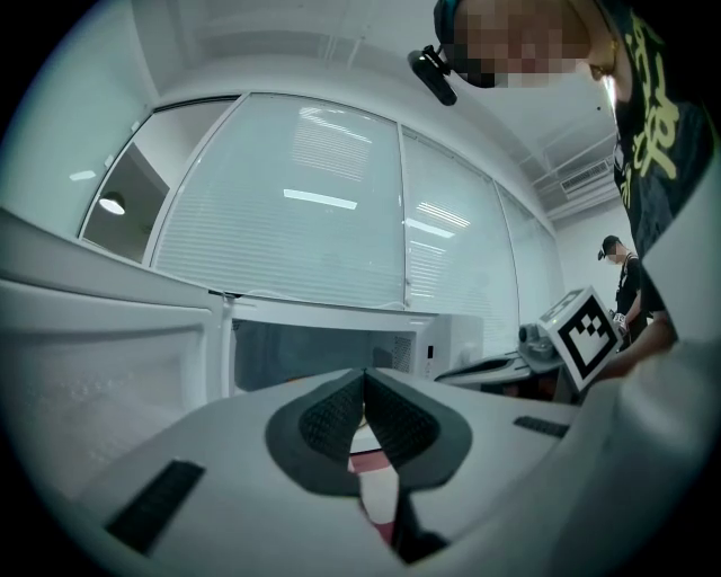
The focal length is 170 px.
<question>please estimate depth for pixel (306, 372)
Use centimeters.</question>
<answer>44.3 centimeters</answer>
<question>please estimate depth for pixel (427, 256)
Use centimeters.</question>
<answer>79.5 centimeters</answer>
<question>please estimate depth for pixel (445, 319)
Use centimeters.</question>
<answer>26.6 centimeters</answer>
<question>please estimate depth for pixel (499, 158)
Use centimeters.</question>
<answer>154.4 centimeters</answer>
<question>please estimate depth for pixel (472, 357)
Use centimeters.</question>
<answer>24.9 centimeters</answer>
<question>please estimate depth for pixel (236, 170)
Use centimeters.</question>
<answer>54.8 centimeters</answer>
